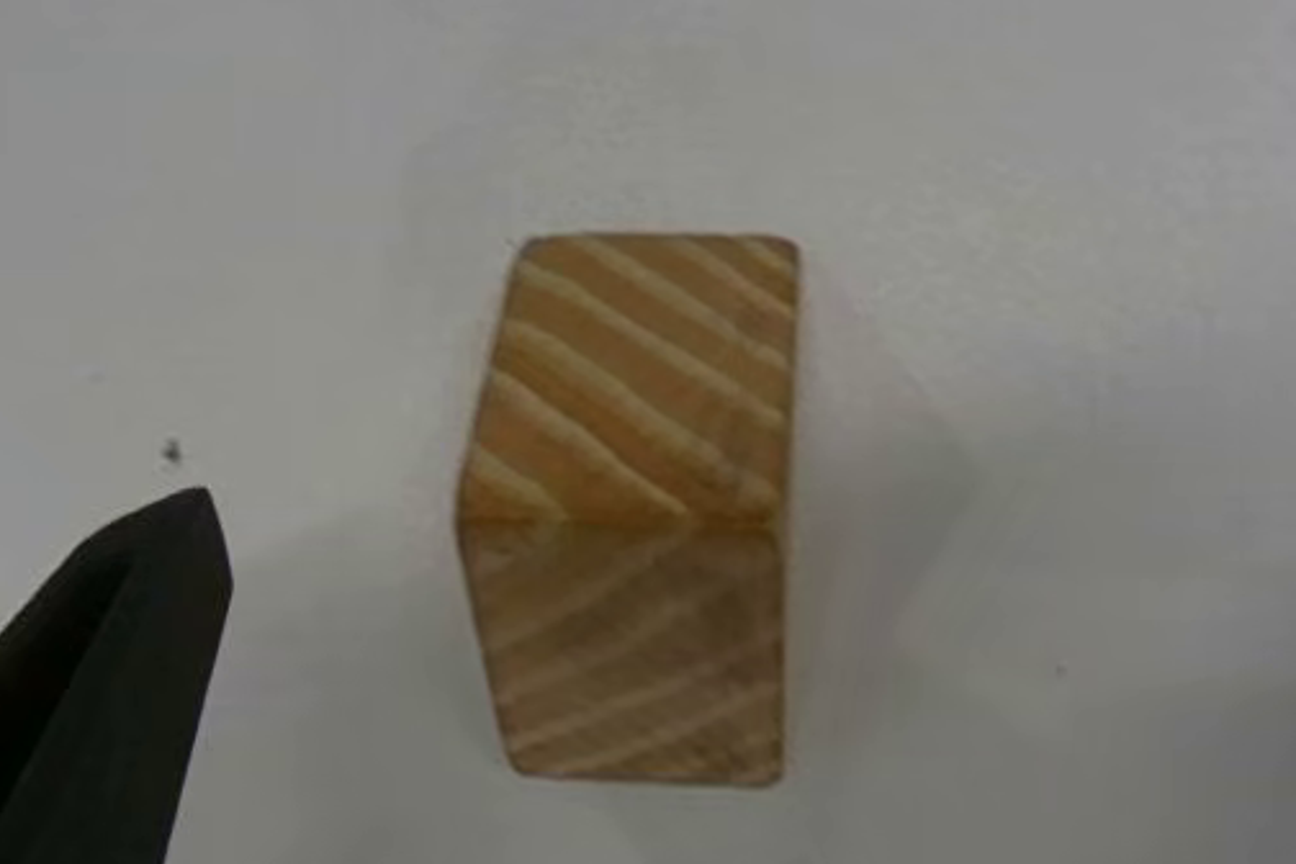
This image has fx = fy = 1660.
the small wedge longest dimension = 5 cm.
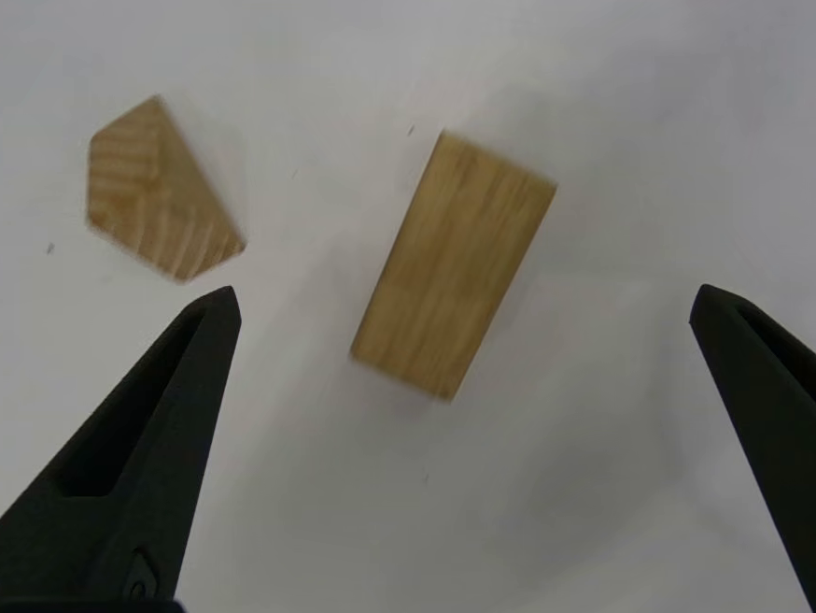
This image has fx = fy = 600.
the triangular block located at <155, 192> longest dimension = 5 cm.
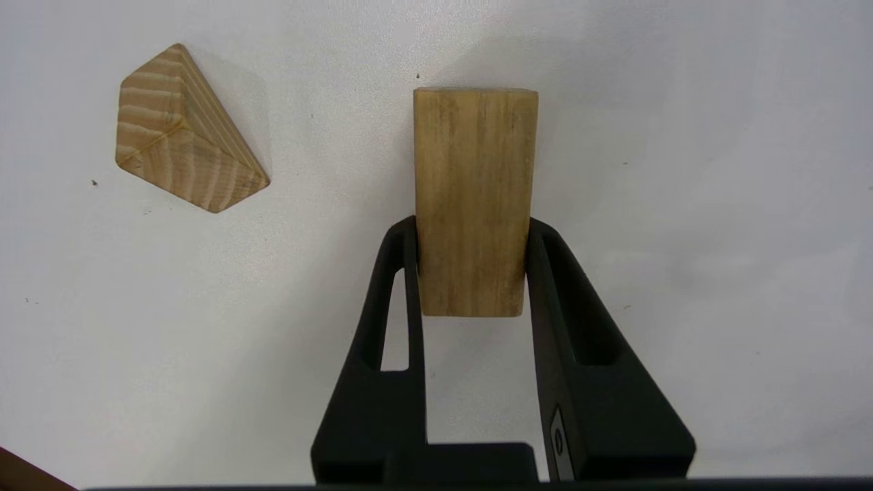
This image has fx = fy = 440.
the arched building block located at <472, 202> longest dimension = 6 cm.
